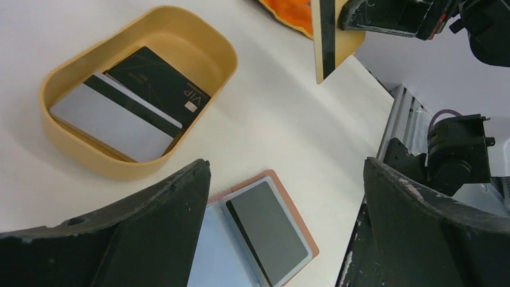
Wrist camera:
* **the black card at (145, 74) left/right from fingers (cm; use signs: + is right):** -13.6
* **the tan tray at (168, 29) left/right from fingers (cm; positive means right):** -13.2
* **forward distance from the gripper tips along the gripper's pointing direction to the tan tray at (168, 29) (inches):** 8.4
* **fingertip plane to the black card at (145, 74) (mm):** 138
